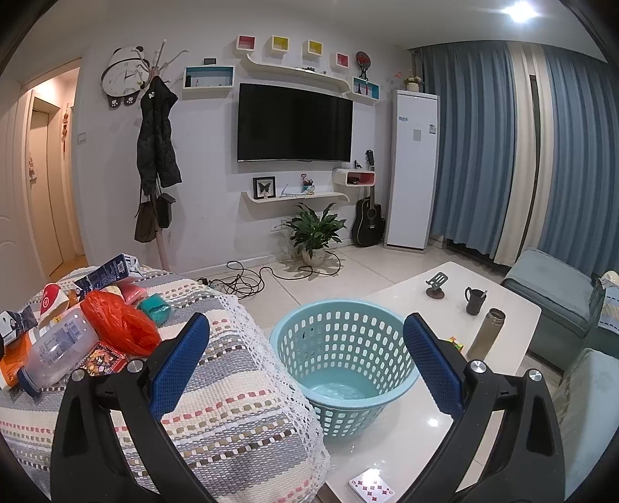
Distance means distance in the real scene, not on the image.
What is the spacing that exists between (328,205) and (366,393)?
6.331 feet

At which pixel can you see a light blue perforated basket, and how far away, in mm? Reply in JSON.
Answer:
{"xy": [344, 371], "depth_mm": 545}

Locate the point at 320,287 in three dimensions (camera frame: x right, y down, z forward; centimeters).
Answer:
(9.0, 27.0, 178.6)

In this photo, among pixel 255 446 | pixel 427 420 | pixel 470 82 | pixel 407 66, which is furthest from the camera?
pixel 407 66

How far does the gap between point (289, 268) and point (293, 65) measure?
1815mm

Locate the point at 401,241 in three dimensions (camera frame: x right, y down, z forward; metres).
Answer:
(1.021, -0.116, 2.493)

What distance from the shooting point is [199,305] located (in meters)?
0.338

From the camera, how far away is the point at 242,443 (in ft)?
0.521

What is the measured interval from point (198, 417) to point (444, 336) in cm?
81.5

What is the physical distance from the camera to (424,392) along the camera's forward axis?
0.490 m

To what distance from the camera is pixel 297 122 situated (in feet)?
5.791

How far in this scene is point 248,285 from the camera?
1.758m

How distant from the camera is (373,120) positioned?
87.90 inches

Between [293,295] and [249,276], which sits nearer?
[293,295]

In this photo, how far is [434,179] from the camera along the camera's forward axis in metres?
2.139

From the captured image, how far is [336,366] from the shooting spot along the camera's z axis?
0.551 m

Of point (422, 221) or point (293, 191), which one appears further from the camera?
point (422, 221)

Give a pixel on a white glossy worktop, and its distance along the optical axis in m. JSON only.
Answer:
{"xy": [418, 426], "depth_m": 0.398}

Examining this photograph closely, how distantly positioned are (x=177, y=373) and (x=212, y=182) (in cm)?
181.5
